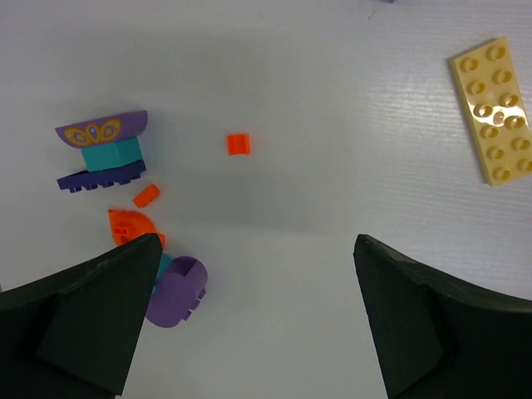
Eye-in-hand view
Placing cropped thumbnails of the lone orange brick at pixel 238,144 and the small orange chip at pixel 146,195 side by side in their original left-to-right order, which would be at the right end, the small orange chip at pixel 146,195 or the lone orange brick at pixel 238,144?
the lone orange brick
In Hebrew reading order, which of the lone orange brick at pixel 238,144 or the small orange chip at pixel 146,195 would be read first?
the lone orange brick
